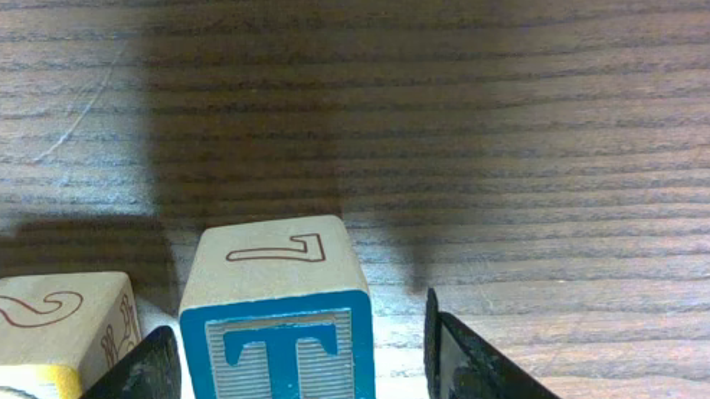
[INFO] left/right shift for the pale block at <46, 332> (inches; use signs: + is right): -1.7
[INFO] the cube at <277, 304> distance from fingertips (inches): 1.0
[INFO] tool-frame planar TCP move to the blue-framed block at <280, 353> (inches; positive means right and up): -0.1, +0.6
